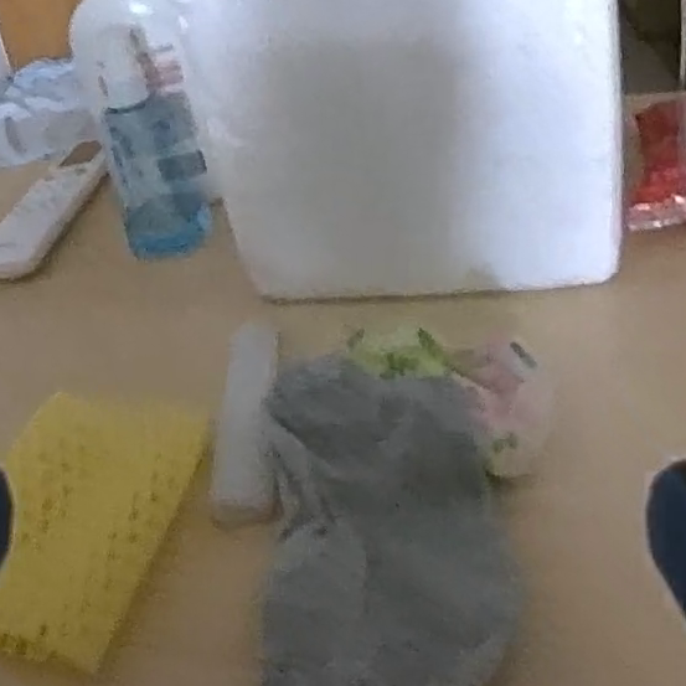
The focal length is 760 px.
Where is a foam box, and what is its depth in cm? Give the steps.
Location: (427, 107)
Endpoints: (195, 114), (621, 73)
Size in pixels = √((621 - 195)² + (114 - 73)²) = 428 px
Actual size ≈ 17.2 cm
Depth = focal length · actual size / size in pixels = 760 · 17.2 / 428 = 30.5 cm
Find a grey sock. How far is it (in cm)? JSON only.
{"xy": [383, 591], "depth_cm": 20.4}
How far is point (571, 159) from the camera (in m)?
0.291
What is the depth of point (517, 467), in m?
0.232
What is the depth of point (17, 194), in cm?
56.0
